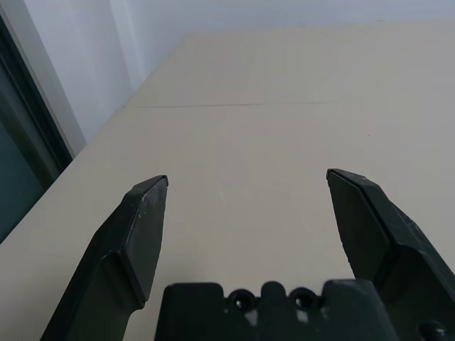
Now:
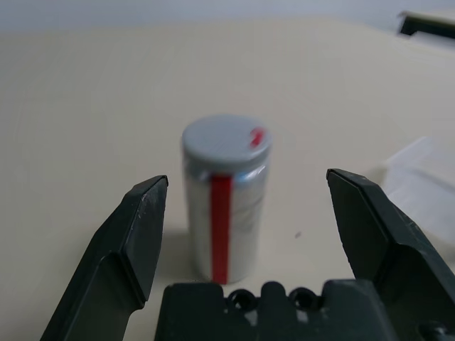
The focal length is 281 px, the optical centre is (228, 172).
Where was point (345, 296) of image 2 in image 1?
on the gripper
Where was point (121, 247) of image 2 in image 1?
on the gripper
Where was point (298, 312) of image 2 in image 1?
on the gripper
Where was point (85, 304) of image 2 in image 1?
on the gripper
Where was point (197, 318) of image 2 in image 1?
on the gripper
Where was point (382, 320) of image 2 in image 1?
on the gripper
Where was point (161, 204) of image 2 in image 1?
on the gripper
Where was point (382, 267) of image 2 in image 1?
on the gripper
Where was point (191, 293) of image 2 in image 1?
on the gripper
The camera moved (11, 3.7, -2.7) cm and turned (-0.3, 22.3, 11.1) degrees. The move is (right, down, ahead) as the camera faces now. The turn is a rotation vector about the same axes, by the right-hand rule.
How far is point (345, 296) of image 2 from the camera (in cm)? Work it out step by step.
Match in image 1: it moves with the camera, so can't triangulate
Estimated depth ≈ 6.0 cm
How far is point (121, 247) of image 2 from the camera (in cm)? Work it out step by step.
Match in image 1: it moves with the camera, so can't triangulate
Estimated depth ≈ 7.8 cm
